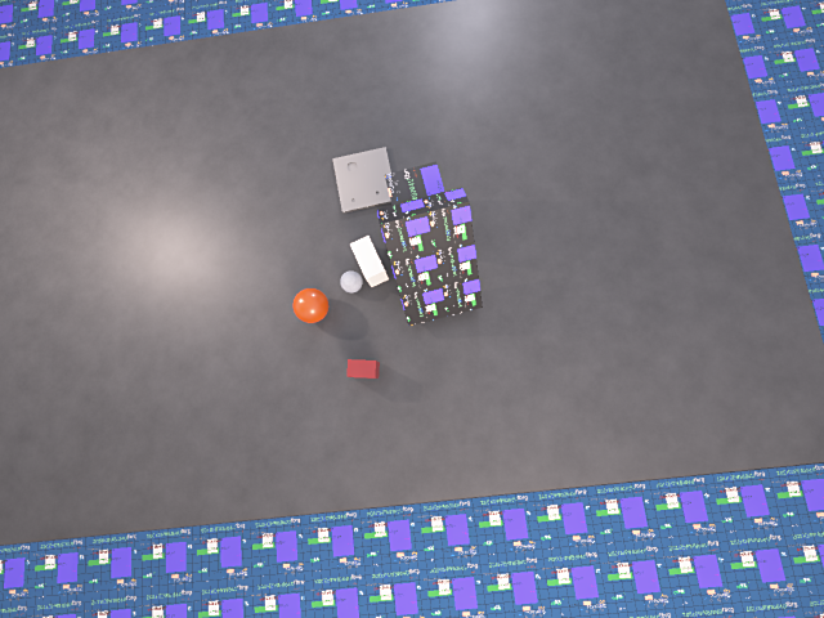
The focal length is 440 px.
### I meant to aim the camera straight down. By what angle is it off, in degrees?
11

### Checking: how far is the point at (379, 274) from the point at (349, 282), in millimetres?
61

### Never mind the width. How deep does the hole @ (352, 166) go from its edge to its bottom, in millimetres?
3

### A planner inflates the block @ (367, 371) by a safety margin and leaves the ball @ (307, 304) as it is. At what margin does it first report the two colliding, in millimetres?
96

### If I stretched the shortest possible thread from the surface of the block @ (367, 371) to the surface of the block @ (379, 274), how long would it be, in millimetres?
148

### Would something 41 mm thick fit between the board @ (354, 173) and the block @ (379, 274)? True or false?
true

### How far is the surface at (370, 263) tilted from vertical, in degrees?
90

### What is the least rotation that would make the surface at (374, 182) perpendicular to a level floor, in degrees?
90

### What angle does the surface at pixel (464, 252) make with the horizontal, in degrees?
52

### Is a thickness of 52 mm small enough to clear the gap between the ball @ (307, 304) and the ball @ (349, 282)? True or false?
false

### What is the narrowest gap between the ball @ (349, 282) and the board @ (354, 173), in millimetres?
133

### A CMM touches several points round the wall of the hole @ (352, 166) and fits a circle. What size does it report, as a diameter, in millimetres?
22

